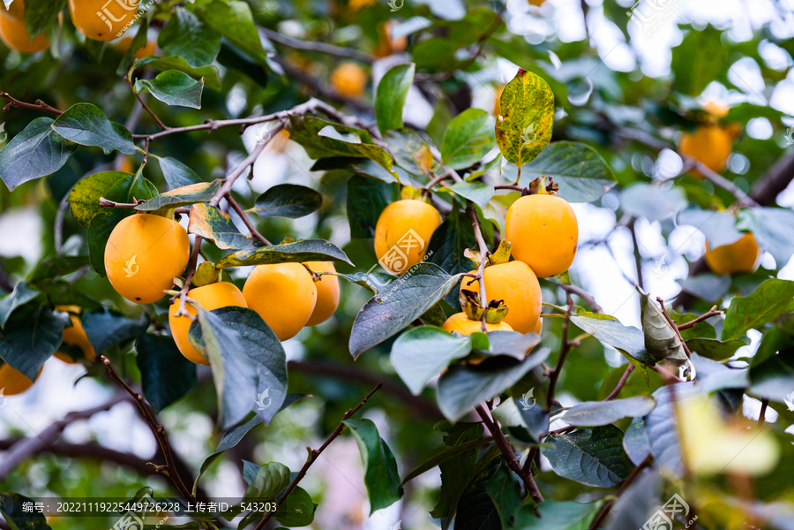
**Find the depth of the ripe persimmon located at (146, 256).
A) 115.1 centimeters
B) 73.8 centimeters
C) 47.4 centimeters**
C

**Tell me how far it is between the ripe persimmon located at (146, 256) and the thin twig located at (155, 431).
A) 2.5 centimeters
B) 4.6 centimeters
C) 15.0 centimeters
D) 8.3 centimeters**
C

**Checking: how far is the point at (48, 334) from my camera right now?
A) 66.3 centimeters
B) 130.7 centimeters
C) 33.7 centimeters**
A

